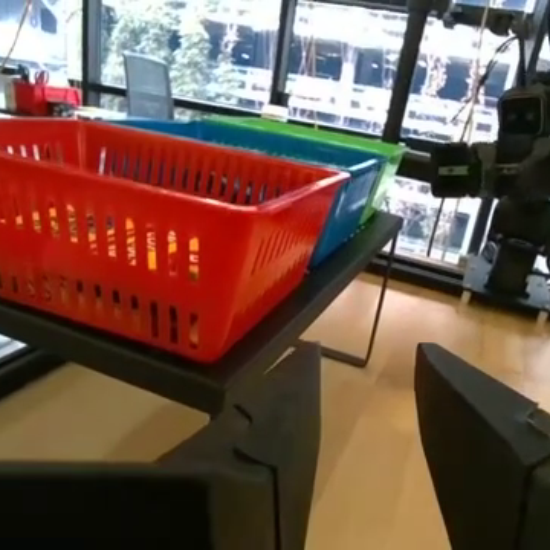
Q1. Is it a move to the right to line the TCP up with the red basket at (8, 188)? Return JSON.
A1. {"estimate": false}

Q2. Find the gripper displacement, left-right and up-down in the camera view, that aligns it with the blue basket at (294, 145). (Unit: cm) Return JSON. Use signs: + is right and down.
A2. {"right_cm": -3.0, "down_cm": -2.5}

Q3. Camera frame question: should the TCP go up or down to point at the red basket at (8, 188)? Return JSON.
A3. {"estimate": "up"}

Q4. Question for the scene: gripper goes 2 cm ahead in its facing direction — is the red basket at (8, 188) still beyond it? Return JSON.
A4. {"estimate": true}

